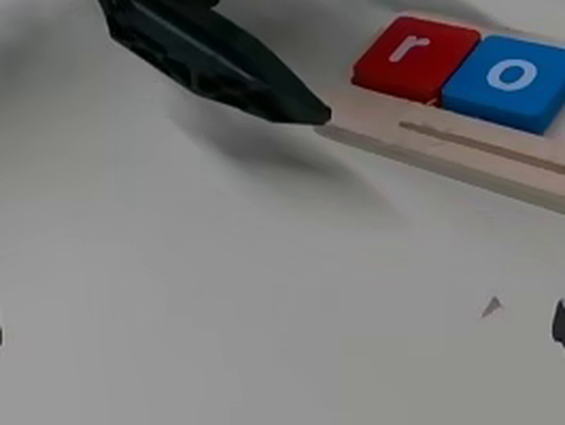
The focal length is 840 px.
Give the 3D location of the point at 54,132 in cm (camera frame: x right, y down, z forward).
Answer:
(-8.6, -3.0, 31.0)

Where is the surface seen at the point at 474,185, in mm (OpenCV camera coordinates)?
(55, -7, 250)

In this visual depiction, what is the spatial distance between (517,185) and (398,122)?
0.043 m

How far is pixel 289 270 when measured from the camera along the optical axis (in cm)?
24.2

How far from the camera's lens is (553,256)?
22.9 cm

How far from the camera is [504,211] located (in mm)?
242

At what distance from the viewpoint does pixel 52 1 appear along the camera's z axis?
376 mm

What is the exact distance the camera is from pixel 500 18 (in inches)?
11.84

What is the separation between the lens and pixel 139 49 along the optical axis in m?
0.273

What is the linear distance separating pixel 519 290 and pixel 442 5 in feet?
0.426

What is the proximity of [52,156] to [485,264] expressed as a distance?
0.159m

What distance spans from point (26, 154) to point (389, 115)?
0.436ft

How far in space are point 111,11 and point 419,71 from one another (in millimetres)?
99

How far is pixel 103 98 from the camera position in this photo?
318 mm

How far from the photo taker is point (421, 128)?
263 millimetres

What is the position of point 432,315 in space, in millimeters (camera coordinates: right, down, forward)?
(39, 27, 223)

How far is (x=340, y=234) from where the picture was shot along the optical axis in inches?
9.74
